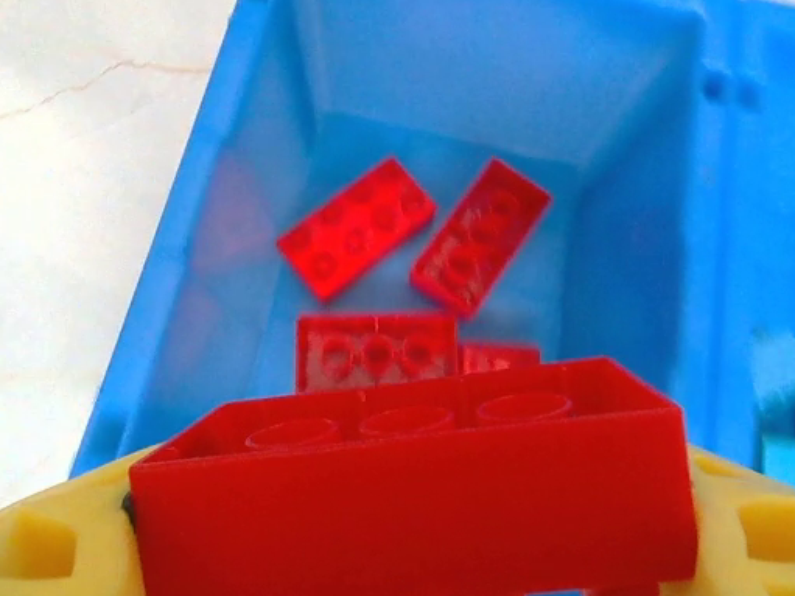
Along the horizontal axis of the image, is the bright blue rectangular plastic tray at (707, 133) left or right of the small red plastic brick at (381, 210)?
right
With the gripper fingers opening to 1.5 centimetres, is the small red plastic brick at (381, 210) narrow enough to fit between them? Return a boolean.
False
